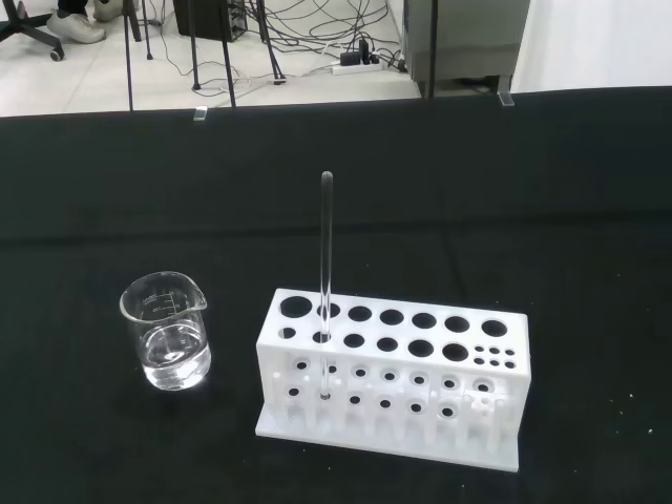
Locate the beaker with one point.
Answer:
(166, 330)

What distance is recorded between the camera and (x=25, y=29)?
9.912ft

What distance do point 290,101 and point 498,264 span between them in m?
2.057

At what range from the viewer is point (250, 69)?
9.475 feet

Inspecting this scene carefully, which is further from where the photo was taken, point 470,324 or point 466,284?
point 466,284

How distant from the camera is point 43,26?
310.1cm

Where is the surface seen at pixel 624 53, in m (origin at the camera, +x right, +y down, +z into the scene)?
(0.643, -0.453, 1.462)

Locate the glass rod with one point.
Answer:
(326, 284)

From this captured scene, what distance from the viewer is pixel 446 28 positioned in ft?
7.976

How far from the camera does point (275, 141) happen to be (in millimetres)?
964

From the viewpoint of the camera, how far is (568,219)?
2.640ft

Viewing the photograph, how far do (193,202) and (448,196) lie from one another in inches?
13.29

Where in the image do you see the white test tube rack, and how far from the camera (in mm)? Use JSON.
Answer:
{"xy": [394, 377], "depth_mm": 531}

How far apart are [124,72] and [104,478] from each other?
8.677 feet

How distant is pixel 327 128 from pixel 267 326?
503mm

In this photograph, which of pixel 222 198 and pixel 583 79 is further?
pixel 583 79

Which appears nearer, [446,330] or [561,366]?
[446,330]

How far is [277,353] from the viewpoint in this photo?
0.548 metres

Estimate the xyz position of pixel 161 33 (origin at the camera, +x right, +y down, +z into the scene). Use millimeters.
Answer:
(-879, -1089, 3195)

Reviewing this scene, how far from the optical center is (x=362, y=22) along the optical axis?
127.79 inches
